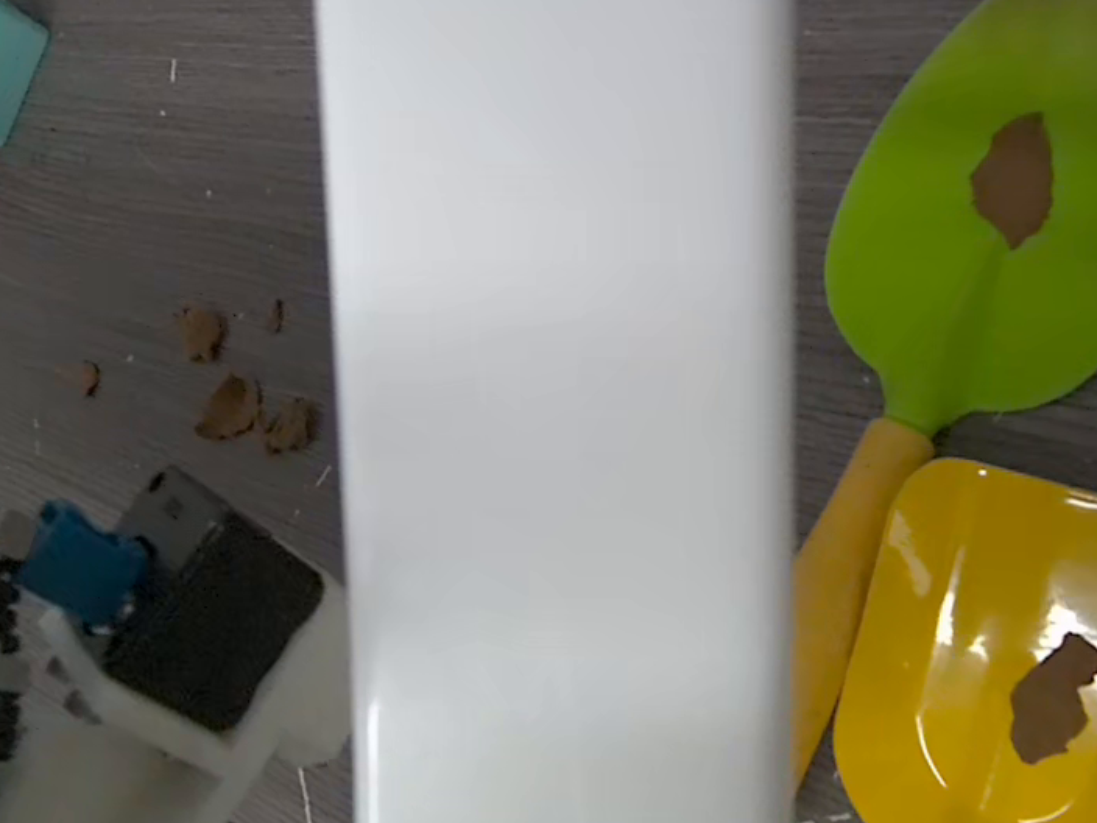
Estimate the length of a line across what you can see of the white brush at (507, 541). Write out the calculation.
True size ~ 3.2 cm
Edge pixels: (344, 545), (792, 536)
Size in pixels = sqrt((792 - 344)**2 + (545 - 536)**2) = 448 px
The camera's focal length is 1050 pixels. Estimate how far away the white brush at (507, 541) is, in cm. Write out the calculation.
Distance = focal length * true size / size in pixels = 1050 * 3.2 / 448 = 7.5 cm
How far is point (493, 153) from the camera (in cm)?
7.0
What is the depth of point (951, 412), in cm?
25.0
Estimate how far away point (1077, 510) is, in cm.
22.0
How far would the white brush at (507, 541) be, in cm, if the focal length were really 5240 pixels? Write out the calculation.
Distance = focal length * true size / size in pixels = 5240 * 3.2 / 448 = 37.4 cm
